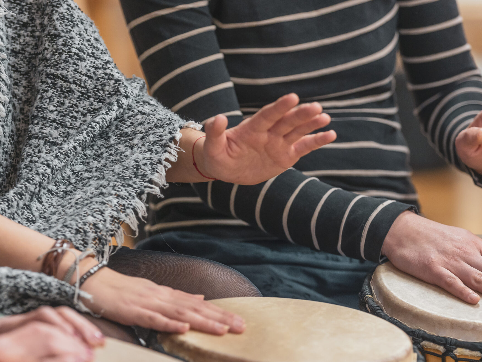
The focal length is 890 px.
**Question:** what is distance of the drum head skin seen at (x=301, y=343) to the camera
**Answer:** It's about 99.1 cm away.

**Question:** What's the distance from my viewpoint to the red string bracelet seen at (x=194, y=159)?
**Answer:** About 124.1 cm from the camera.

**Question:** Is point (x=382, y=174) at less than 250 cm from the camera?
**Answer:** Yes

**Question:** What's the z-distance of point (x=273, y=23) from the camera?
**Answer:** It's roughly 141.3 cm from the lens.

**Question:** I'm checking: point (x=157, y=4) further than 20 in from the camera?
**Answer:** Yes

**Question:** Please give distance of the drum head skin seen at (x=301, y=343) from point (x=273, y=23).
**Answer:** It comes to 62.2 cm.

